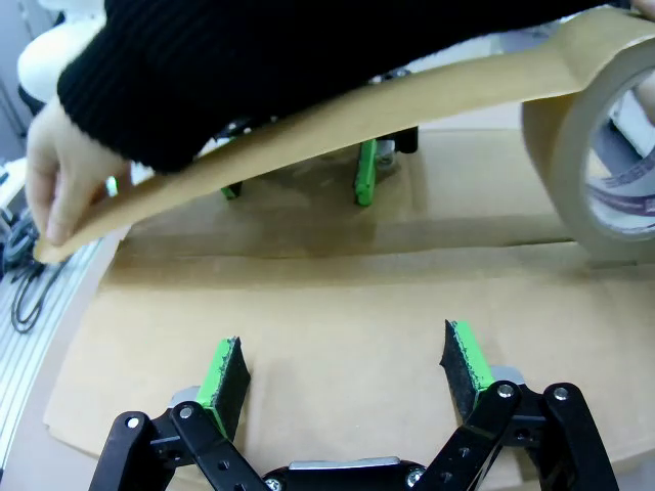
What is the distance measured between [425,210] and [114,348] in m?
0.190

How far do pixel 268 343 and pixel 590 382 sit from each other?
0.464 ft

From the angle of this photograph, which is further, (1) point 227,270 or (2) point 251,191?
(2) point 251,191

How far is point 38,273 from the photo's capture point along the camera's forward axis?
1.982ft

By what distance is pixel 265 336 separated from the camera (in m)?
0.171

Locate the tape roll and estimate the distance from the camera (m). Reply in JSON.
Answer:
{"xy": [591, 133], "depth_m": 0.114}

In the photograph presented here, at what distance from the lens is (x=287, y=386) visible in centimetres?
14.7

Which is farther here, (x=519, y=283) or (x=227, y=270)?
(x=227, y=270)

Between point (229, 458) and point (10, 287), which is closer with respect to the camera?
point (229, 458)

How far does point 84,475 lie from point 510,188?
37.9 cm

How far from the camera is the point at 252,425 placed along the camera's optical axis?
13.6cm

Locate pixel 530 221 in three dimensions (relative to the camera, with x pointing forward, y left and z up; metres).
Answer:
(0.196, -0.118, 0.019)

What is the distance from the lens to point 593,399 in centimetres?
11.1

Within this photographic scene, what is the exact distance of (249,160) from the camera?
153 millimetres

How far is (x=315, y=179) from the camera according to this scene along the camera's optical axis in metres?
0.251

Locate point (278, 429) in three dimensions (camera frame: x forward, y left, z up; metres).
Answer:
(0.135, 0.019, -0.069)

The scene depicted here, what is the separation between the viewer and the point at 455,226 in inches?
7.95

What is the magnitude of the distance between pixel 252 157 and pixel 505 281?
13.3cm
